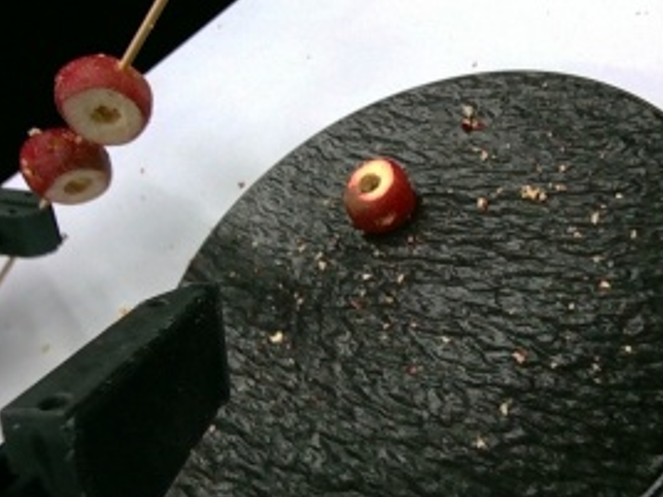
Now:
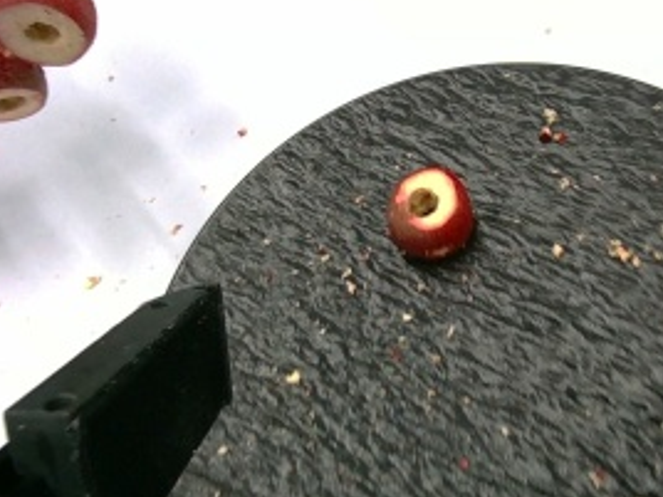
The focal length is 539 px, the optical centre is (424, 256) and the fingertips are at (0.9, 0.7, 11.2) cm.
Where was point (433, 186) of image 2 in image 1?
[376, 170]
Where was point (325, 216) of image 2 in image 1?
[301, 219]
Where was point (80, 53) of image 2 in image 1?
[138, 131]
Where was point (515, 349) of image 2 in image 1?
[452, 280]
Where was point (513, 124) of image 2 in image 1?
[442, 124]
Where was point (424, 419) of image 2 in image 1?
[381, 346]
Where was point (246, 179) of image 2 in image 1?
[238, 201]
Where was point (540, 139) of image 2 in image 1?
[463, 130]
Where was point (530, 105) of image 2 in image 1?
[453, 107]
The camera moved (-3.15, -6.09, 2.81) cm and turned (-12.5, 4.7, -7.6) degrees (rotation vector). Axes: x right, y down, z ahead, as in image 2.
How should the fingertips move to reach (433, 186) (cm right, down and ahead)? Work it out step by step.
In image 1: (376, 170)
Lens distortion: small
With the camera's turn undone = (376, 170) rotated by (12.5, -4.7, 7.6) degrees = (347, 32)
Shift in y = 32 - 186 = -154 px
Pixels from centre = 32 - 256 = -224 px
Depth = (focal length * move down - pixels from centre * move ahead) / shift = (539 * (-6.09) - (-224) * 2.81) / (-154) = (-3282.51 - (-629.44)) / (-154) = -2653.07 / (-154) = 17.2 cm
Right of the camera = (x - centre x) * depth / focal length = (433 - 424) * 17.2 / 539 = 0.3 cm
Down from the camera = (y - centre y) * depth / focal length = (186 - 256) * 17.2 / 539 = -2.2 cm
Offset = (right, down, depth) - fingertips = (0.3, -2.2, 17.2) - (0.9, 0.7, 11.2) = (-0.6, -2.9, 6.0) cm
Would the fingertips close on that exact spot? no
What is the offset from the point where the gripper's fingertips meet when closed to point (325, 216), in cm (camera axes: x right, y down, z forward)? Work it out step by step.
In image 1: (301, 219)
Lens distortion: small
With the camera's turn undone = (301, 219) rotated by (12.5, -4.7, 7.6) degrees = (261, 75)
Shift in y = 75 - 216 = -141 px
Pixels from centre = 75 - 256 = -181 px
Depth = (focal length * move down - pixels from centre * move ahead) / shift = (539 * (-6.09) - (-181) * 2.81) / (-141) = (-3282.51 - (-508.61)) / (-141) = -2773.9 / (-141) = 19.7 cm
Right of the camera = (x - centre x) * depth / focal length = (325 - 424) * 19.7 / 539 = -3.6 cm
Down from the camera = (y - centre y) * depth / focal length = (216 - 256) * 19.7 / 539 = -1.5 cm
Offset = (right, down, depth) - fingertips = (-3.6, -1.5, 19.7) - (0.9, 0.7, 11.2) = (-4.5, -2.2, 8.5) cm
Would the fingertips close on that exact spot? no
